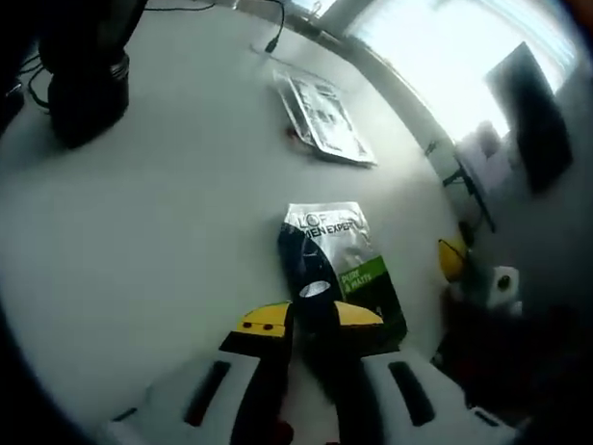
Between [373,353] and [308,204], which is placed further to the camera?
[308,204]

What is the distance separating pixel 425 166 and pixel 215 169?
2.124ft

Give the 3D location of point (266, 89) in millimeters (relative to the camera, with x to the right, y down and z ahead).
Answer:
(-46, -191, 246)

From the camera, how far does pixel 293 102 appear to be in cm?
26.0

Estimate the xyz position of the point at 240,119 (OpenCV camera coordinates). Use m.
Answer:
(-0.058, -0.103, 0.183)

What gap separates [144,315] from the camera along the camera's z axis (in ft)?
0.244

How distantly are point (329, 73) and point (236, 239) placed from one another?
0.633 meters

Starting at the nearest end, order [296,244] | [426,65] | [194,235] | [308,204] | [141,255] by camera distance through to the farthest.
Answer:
1. [141,255]
2. [194,235]
3. [296,244]
4. [308,204]
5. [426,65]

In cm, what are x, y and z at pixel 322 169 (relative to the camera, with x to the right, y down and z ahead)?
(2.8, -5.7, 20.9)

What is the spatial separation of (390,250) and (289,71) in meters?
0.390

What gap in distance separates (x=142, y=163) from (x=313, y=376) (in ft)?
0.596

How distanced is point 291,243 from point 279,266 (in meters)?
0.017

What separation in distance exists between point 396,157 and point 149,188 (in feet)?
1.409

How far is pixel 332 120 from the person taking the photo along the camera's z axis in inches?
10.61

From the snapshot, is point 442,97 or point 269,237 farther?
point 442,97

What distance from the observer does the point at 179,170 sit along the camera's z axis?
0.123 metres

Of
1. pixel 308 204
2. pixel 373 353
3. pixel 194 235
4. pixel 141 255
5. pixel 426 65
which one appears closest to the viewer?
pixel 373 353

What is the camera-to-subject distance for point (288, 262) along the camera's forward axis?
13.1 centimetres

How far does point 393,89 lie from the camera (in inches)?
45.73

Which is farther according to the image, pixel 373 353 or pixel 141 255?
pixel 141 255

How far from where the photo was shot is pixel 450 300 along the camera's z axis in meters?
0.239

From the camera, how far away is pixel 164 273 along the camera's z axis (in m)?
0.091

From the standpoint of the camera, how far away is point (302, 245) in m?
0.133
